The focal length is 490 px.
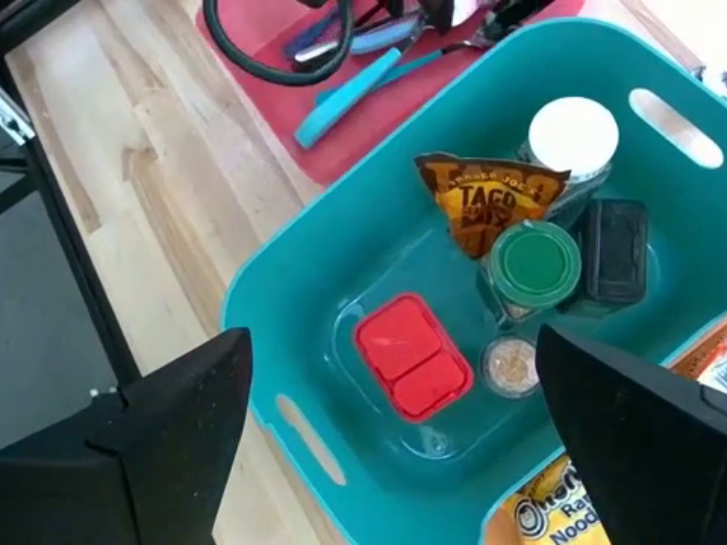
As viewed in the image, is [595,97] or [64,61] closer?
[595,97]

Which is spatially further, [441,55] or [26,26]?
[26,26]

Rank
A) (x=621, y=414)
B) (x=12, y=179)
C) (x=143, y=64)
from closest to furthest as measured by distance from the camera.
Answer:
(x=621, y=414)
(x=143, y=64)
(x=12, y=179)

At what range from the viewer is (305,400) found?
305 mm

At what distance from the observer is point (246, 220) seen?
16.13 inches

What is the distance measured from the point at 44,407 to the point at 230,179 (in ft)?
4.080

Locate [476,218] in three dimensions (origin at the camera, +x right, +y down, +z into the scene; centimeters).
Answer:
(7.2, -3.4, 31.7)

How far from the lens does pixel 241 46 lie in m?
0.444

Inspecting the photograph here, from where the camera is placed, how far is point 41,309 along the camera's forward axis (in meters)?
1.400

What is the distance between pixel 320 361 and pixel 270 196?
14.5cm

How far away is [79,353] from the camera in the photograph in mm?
1346

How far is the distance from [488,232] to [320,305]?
0.417 feet

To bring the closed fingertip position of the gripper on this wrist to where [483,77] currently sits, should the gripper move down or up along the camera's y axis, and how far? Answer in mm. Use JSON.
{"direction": "up", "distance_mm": 128}

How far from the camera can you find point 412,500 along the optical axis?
29.5 cm

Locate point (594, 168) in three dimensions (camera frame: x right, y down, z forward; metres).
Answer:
(0.119, -0.054, 0.256)

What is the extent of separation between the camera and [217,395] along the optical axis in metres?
0.085

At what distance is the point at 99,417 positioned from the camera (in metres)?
0.066

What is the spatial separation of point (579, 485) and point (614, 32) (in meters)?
0.249

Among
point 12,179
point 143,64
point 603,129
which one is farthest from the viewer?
point 12,179

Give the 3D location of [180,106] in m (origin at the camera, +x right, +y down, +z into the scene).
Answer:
(-0.167, -0.151, 0.448)

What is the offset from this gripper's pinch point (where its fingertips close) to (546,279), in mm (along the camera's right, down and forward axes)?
(82, -15, 139)

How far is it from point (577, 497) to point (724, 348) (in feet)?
0.397

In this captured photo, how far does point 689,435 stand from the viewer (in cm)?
6.5

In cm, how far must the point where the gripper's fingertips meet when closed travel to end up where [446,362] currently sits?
17.2

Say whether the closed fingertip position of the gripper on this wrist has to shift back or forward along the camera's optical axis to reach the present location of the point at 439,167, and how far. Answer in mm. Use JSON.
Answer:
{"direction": "forward", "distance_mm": 161}

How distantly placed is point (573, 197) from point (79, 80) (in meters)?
0.468
